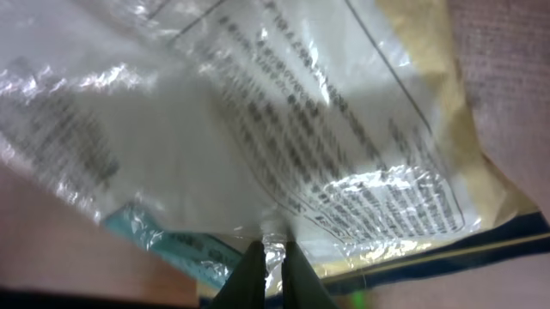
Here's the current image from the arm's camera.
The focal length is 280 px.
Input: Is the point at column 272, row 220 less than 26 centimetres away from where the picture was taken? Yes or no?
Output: yes
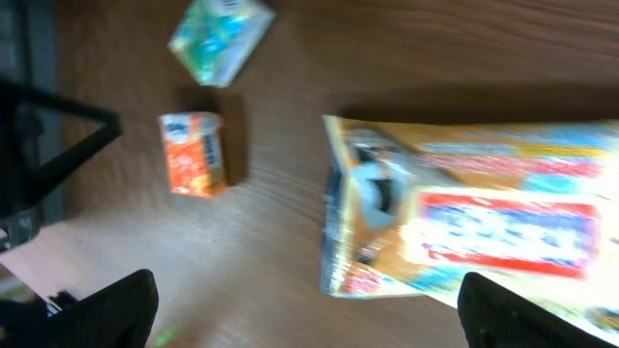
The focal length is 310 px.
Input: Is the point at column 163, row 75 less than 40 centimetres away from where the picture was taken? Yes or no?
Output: yes
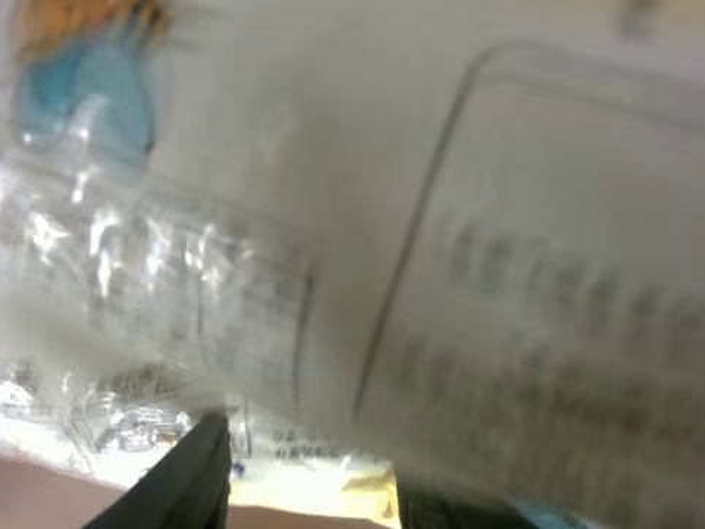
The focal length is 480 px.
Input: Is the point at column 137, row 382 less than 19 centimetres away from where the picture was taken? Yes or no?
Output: yes
